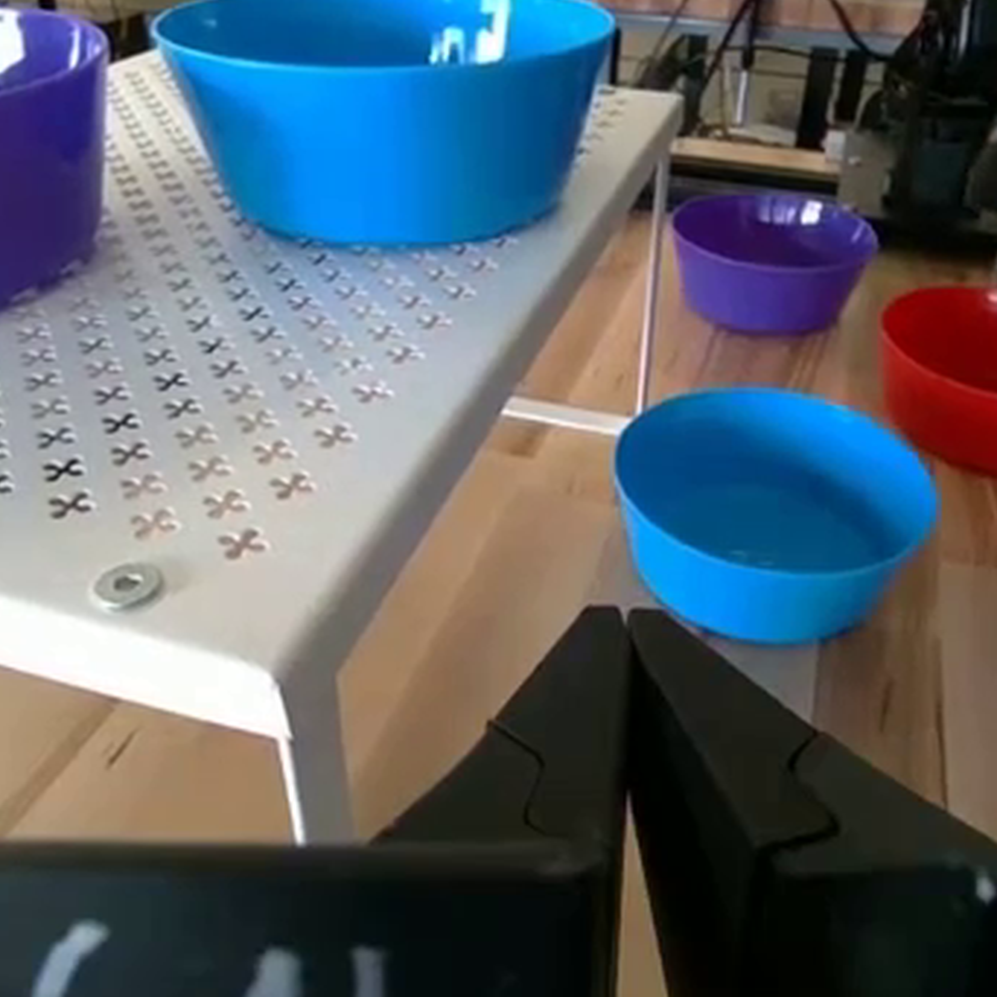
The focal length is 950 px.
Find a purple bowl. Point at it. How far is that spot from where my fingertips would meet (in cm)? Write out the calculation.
Where the fingertips would meet: pixel (639, 660), depth ≈ 11.0 cm
Purple bowl: pixel (773, 225), depth ≈ 59.6 cm
Forward = object depth − fingertip depth = 59.6 − 11.0 = 48.6 cm
Right of the fingertips ≈ 13.0 cm
Down from the fingertips ≈ -18.9 cm
Straight-line distance = √(forward² + right² + down²) = √(48.6² + 13.0² + (-18.9)²) = 53.7 cm
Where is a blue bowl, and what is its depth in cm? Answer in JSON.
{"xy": [782, 499], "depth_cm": 41.0}
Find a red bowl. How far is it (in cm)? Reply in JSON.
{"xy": [983, 345], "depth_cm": 49.9}
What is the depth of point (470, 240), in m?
0.253
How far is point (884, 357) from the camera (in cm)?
45.8
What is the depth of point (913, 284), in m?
0.605
